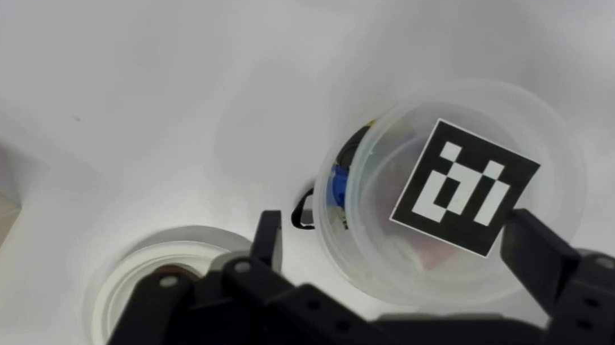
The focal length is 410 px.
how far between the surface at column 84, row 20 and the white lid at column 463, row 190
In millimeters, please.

257

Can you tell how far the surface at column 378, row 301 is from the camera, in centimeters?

32.3

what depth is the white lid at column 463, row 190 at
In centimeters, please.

21.6

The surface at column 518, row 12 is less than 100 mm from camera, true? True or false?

False

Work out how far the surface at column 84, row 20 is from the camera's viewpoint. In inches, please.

10.7

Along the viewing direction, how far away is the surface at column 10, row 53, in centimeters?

27.9

